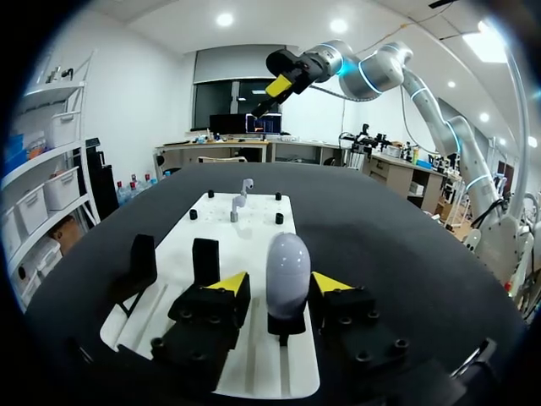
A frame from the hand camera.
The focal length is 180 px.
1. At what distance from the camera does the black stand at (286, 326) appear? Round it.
about 8 centimeters
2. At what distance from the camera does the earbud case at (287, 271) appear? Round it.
about 8 centimeters
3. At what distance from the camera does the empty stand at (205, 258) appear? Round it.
about 12 centimeters
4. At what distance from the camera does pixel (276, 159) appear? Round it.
about 262 centimeters
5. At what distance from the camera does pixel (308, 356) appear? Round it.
about 8 centimeters
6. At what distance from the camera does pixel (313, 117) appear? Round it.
about 256 centimeters
